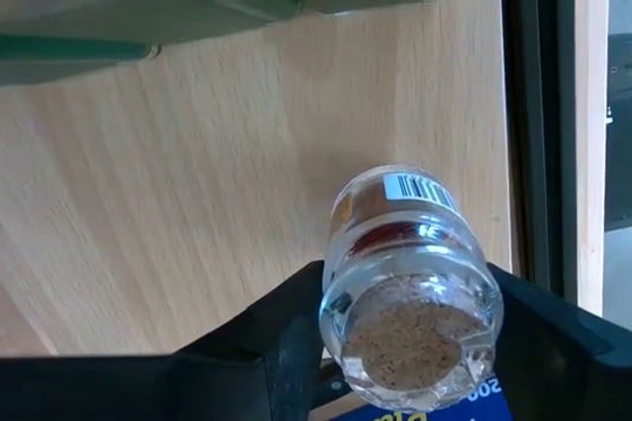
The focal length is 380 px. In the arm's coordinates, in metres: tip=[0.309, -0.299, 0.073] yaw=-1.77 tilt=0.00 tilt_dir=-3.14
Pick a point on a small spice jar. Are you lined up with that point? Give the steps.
Small spice jar: at (412, 304)
Going straight down, the gripper lands at: (401, 277)
Gap right in the image: about -0.002 m
Gap up in the image: about 0.016 m, ignoring height (the point only appears below the landing spot because of the viewpoint)
Image right, in the arm's axes = (cos(yaw), sin(yaw)) = (cos(-1.77), sin(-1.77)) = (-0.198, -0.980)
Image up, in the arm's axes = (-sin(yaw), cos(yaw)) = (0.980, -0.198)
Move = gap right * image right + gap up * image up = -0.002 * (-0.198, -0.980) + 0.016 * (0.980, -0.198) = (0.016, -0.001) m
Goal = tip + move = (0.309, -0.299) + (0.016, -0.001) = (0.325, -0.300) m
Length of the move = sqrt(0.016^2 + (-0.001)^2) = 0.016 m
Lined up (within 0.02 m)? 0.016 < 0.02, so yes
